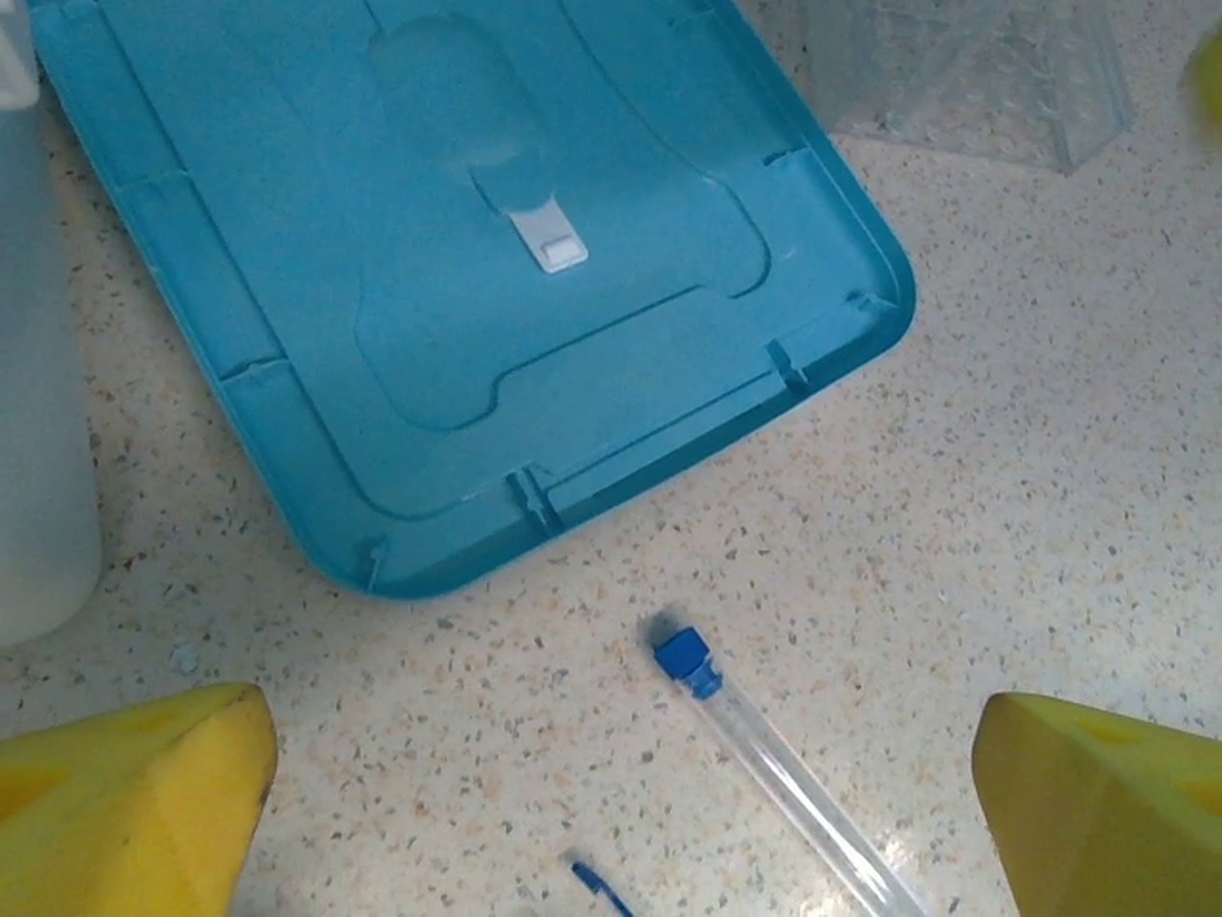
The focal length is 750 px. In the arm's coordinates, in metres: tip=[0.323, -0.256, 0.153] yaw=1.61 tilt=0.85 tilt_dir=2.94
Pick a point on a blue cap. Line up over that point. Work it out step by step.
Blue cap: pixel (688, 661)
Going straight down, the gripper lands at: (504, 726)
Error right in the image ≈ 0.054 m
Error up in the image ≈ 0.019 m
Image right, in the arm's axes = (cos(yaw), sin(yaw)) = (cos(1.61), sin(1.61)) = (-0.039, 0.999)
Image up, in the arm's axes = (-sin(yaw), cos(yaw)) = (-0.999, -0.039)
Move = error right × image right + error up × image up = 0.054 × (-0.039, 0.999) + 0.019 × (-0.999, -0.039) = (-0.021, 0.053) m
Goal = tip + move = (0.323, -0.256) + (-0.021, 0.053) = (0.302, -0.203) m
Length of the move = √((-0.021)² + 0.053²) = 0.057 m
Already lined up (within 0.02 m)? 0.057 ≥ 0.02, so no
